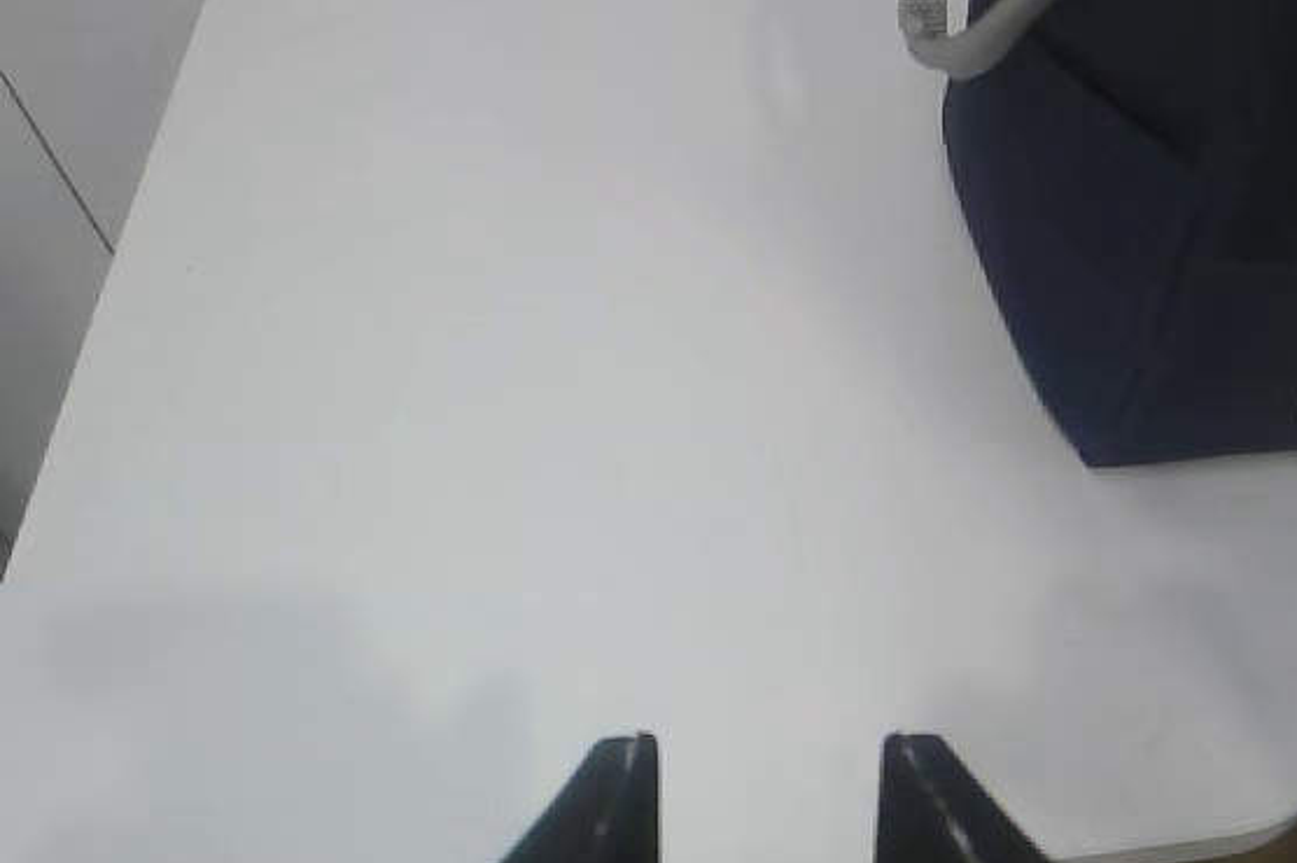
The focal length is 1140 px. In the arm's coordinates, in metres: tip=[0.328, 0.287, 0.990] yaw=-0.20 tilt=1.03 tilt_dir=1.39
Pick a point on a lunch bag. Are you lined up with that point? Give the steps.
Lunch bag: pixel (1214, 206)
Where the gripper would land, going straight down: below the image
Offset right in the image ≈ 0.124 m
Offset up in the image ≈ 0.220 m
Image right, in the arm's axes = (cos(yaw), sin(yaw)) = (cos(-0.20), sin(-0.20)) = (0.980, -0.199)
Image up, in the arm's axes = (-sin(yaw), cos(yaw)) = (0.199, 0.980)
Move = offset right × image right + offset up × image up = 0.124 × (0.980, -0.199) + 0.220 × (0.199, 0.980) = (0.165, 0.191) m
Goal = tip + move = (0.328, 0.287) + (0.165, 0.191) = (0.493, 0.478) m
Distance to move = √(0.165² + 0.191²) = 0.252 m
Lined up (within 0.02 m)? 0.252 ≥ 0.02, so no
